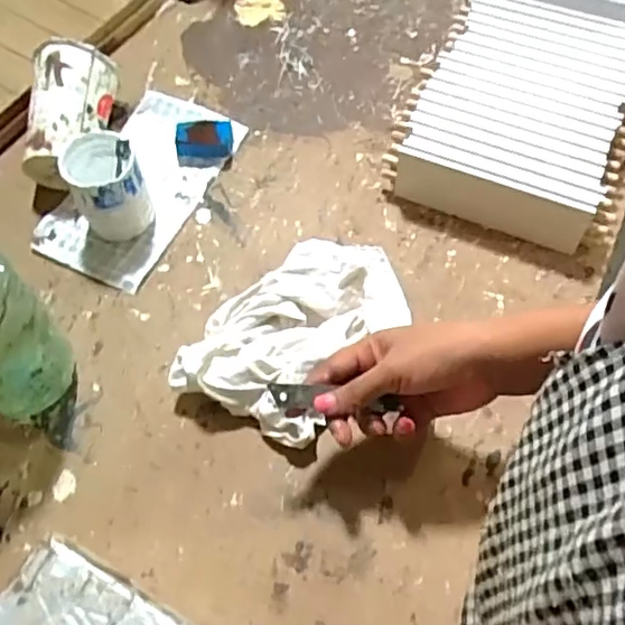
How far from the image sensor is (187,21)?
82.6cm

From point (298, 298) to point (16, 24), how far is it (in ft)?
1.650

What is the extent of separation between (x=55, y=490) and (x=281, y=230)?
1.002 ft

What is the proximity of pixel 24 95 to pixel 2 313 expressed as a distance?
348 millimetres

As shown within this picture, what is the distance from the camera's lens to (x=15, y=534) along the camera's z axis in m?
0.511

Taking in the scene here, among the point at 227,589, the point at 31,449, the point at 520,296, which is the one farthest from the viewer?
the point at 520,296

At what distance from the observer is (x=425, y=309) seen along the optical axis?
586 mm

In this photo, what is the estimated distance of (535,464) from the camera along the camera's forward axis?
0.323 metres

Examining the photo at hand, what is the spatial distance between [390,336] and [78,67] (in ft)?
1.436

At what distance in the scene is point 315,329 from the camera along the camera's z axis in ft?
1.783

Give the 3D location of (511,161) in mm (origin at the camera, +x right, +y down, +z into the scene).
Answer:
(180, -136, 594)

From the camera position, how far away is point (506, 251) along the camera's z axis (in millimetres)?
616

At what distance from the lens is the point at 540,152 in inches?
23.47

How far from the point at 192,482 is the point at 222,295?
0.177 meters

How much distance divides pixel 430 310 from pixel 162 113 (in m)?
0.377

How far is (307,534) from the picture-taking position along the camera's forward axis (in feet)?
1.644

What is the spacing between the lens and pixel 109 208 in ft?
1.953

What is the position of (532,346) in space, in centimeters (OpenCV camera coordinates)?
(14.0, 2.2, 41.8)

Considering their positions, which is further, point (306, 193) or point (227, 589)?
point (306, 193)

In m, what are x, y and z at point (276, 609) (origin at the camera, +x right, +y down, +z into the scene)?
(-0.026, 0.215, 0.476)

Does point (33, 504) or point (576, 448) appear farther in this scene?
point (33, 504)

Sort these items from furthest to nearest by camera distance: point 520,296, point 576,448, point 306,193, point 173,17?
point 173,17 > point 306,193 > point 520,296 > point 576,448

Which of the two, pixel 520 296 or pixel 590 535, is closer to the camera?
pixel 590 535
